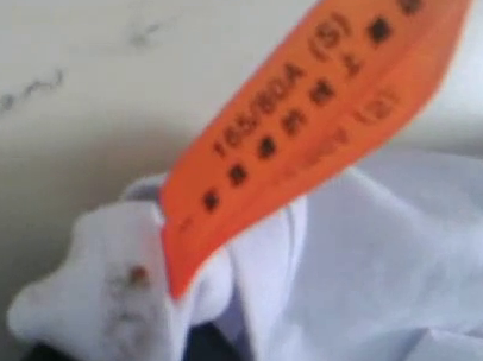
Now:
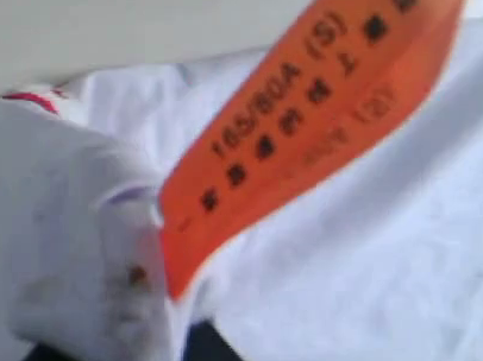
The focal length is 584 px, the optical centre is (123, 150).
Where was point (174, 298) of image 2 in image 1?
moved
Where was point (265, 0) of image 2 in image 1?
out of view
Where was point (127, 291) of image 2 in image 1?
moved
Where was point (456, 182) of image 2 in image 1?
out of view
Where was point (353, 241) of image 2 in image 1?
out of view
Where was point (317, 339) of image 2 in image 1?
out of view
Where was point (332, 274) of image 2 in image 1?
out of view
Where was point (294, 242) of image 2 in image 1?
out of view
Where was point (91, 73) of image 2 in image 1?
out of view
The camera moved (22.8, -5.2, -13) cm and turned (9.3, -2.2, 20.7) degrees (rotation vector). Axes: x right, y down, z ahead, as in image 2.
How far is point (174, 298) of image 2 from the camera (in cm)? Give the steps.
Same point in image 1: it moved, so can't triangulate
Depth ~ 8.9 cm
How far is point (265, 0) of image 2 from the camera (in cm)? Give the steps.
Same point in image 1: out of view, so can't triangulate
Depth ~ 34.0 cm
